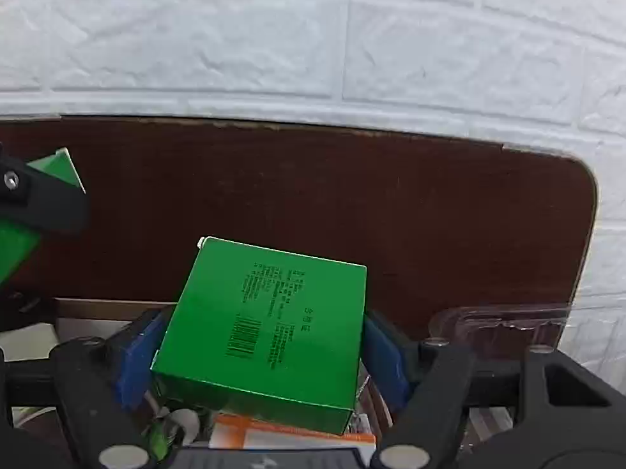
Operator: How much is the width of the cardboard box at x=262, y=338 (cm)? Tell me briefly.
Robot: 5.0 cm
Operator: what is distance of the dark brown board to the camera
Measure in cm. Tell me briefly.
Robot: I'd estimate 28.0 cm.
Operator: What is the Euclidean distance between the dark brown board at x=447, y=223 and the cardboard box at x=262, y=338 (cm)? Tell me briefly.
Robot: Close to 19.7 cm.
